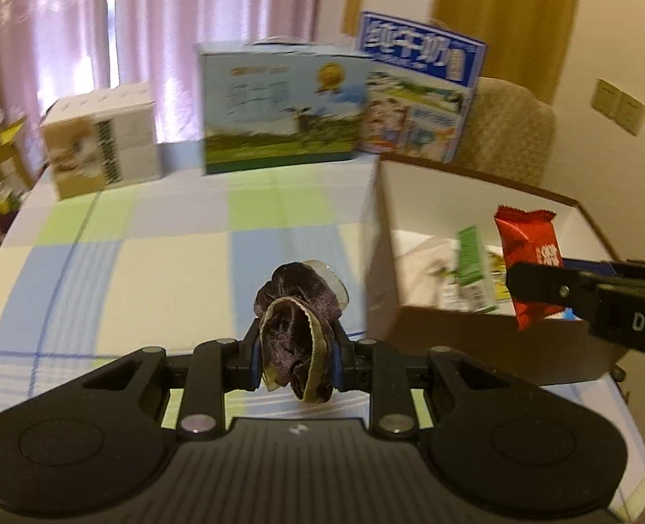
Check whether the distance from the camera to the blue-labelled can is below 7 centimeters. not in the image
How long would a straight line from point column 321, row 0 to the checked cloth @ column 126, row 246 be? Report lengths in centimeters. Digits only. 125.3
am i right that point column 103, row 380 is further from camera than point column 130, row 260 nope
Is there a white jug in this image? nope
Locate a dark scrunchie and estimate the distance from the camera (centimeters). column 296, row 319, 13.0 centimeters
